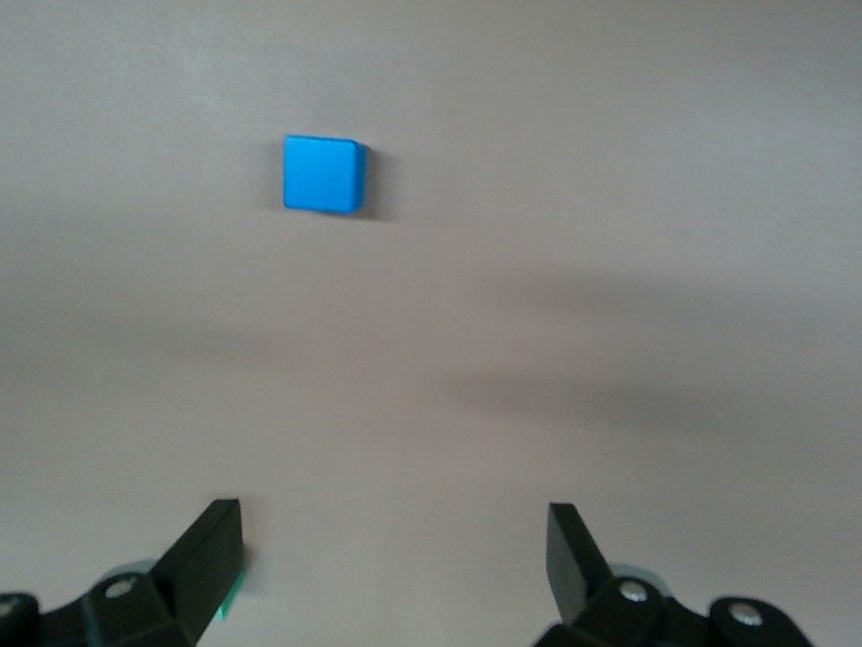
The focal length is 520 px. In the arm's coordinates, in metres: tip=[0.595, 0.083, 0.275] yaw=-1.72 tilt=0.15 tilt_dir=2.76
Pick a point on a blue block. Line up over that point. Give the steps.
Blue block: pixel (325, 169)
Where the gripper would land: (429, 313)
Offset right in the image ≈ -0.067 m
Offset up in the image ≈ 0.112 m
Image right, in the arm's axes = (cos(yaw), sin(yaw)) = (cos(-1.72), sin(-1.72)) = (-0.149, -0.989)
Image up, in the arm's axes = (-sin(yaw), cos(yaw)) = (0.989, -0.149)
Move = offset right × image right + offset up × image up = -0.067 × (-0.149, -0.989) + 0.112 × (0.989, -0.149) = (0.121, 0.050) m
Target = tip + move = (0.595, 0.083) + (0.121, 0.050) = (0.716, 0.133) m
Length of the move = √(0.121² + 0.050²) = 0.131 m
Lined up before the move (within 0.02 m)? 0.131 ≥ 0.02, so no
